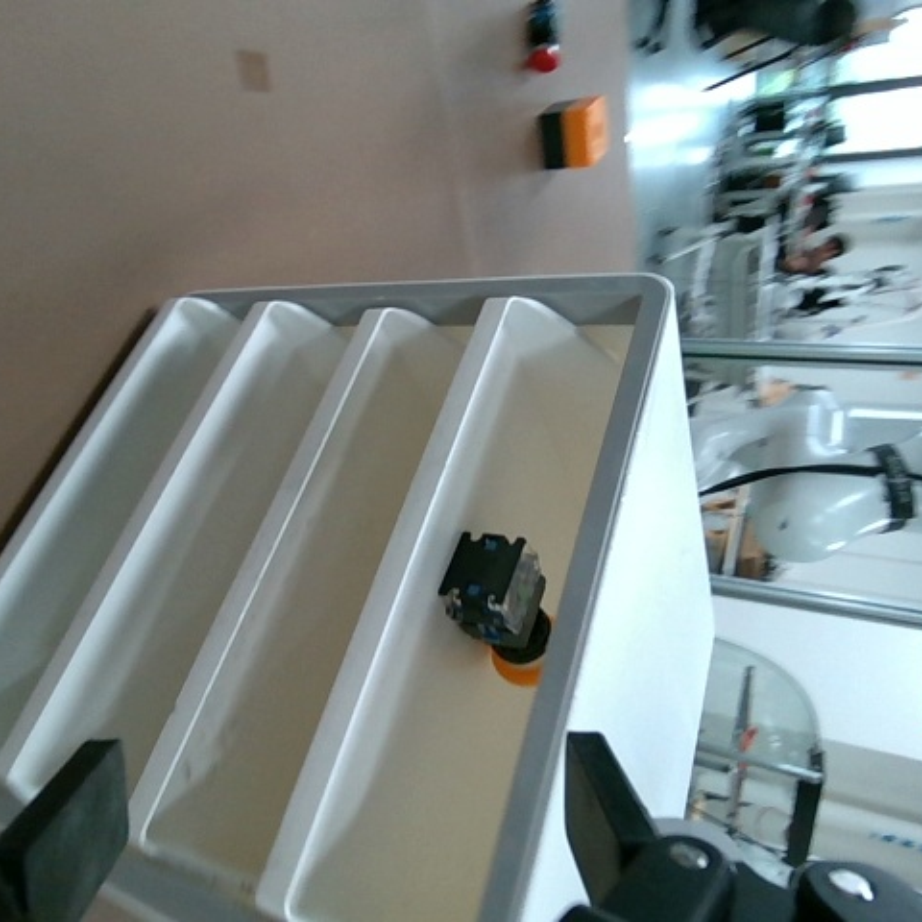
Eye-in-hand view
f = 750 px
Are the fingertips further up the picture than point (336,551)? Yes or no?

No.

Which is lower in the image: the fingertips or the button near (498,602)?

The fingertips are lower in the image.

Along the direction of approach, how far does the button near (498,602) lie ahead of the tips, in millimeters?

Looks like 121mm.

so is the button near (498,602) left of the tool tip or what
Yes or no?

no

